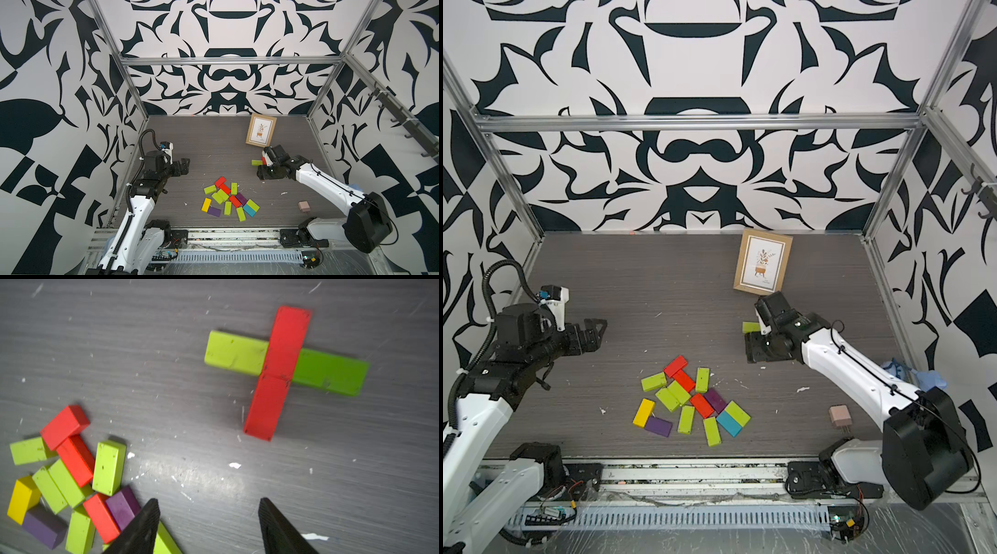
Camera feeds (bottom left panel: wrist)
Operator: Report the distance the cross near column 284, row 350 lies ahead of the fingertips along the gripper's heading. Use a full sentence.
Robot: Projected onto the approach axis, the distance from the fingertips to the cross near column 284, row 350 comes to 3.9 inches.
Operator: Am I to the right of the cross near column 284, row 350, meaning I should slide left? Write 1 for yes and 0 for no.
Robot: 0
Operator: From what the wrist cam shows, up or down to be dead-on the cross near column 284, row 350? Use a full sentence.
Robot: Going by the hand-eye camera, the hand must shift toward the cross near column 284, row 350 up.
